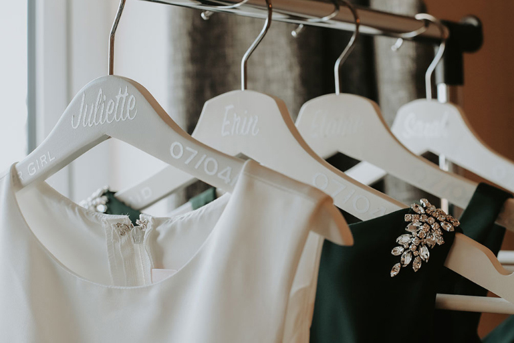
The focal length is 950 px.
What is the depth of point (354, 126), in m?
0.794
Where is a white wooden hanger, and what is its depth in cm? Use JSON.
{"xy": [299, 162], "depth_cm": 68.5}
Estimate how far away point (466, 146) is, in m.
0.849
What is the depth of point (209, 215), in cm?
62.1
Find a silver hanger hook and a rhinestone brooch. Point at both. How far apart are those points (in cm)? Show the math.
Silver hanger hook: pixel (119, 8), depth ≈ 63.9 cm
Rhinestone brooch: pixel (421, 235), depth ≈ 59.7 cm
Difference in the image plane ≈ 24.7 cm
Depth difference = 63.9 - 59.7 = 4.2 cm
Distance = sqrt(difference in the image plane^2 + depth difference^2) = sqrt(24.7^2 + 4.2^2) = 25.1 cm
